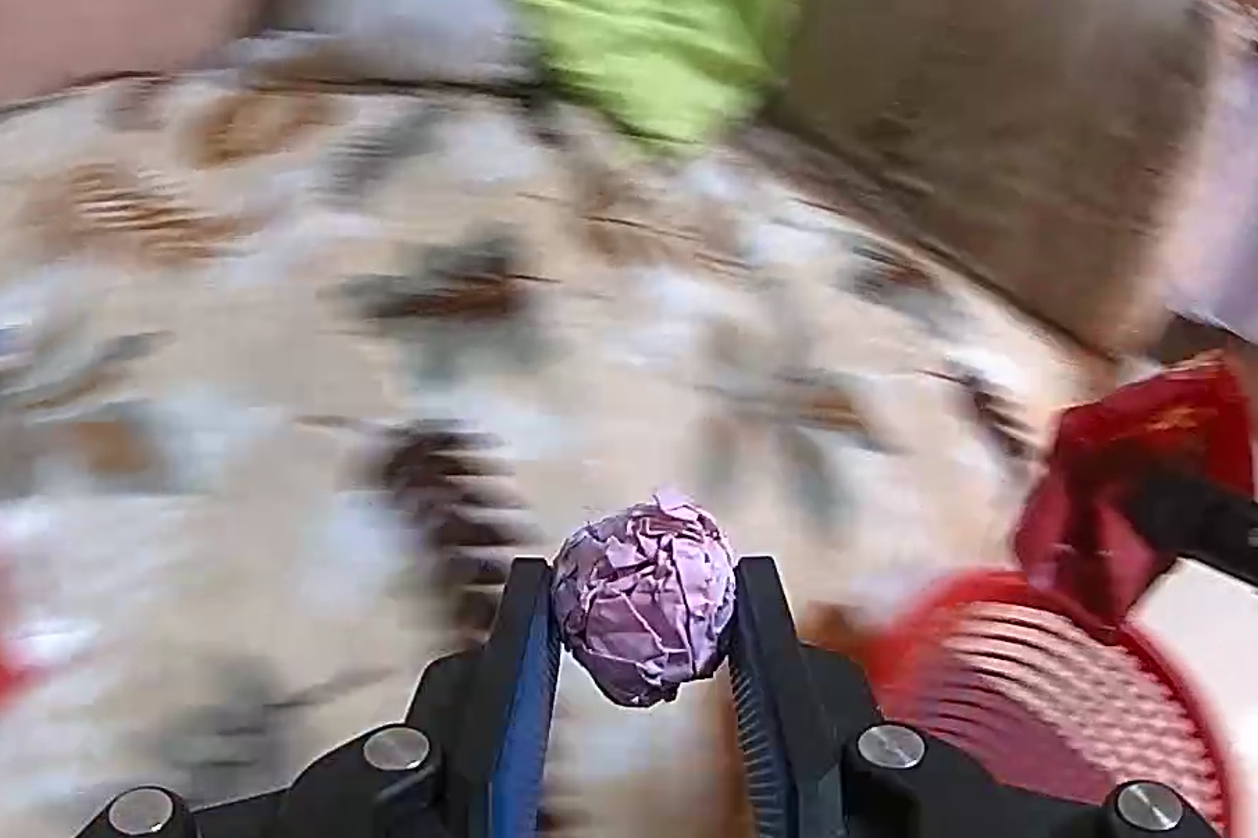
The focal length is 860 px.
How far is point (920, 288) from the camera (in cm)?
63.4
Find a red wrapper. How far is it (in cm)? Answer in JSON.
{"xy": [1137, 467], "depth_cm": 19.3}
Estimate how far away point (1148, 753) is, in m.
0.351
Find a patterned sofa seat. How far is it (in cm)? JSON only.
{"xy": [373, 300], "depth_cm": 43.7}
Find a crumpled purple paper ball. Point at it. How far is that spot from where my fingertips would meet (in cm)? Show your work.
Where the fingertips would meet: at (642, 585), depth ≈ 13.1 cm
Crumpled purple paper ball: at (647, 616), depth ≈ 10.9 cm
Forward = object depth − fingertip depth = 10.9 − 13.1 = -2.2 cm
Right of the fingertips ≈ 0.1 cm
Down from the fingertips ≈ -0.2 cm
Straight-line distance = √(forward² + right² + down²) = √((-2.2)² + 0.1² + (-0.2)²) = 2.2 cm
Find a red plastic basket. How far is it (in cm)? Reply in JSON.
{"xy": [1068, 689], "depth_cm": 38.4}
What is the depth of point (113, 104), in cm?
55.2
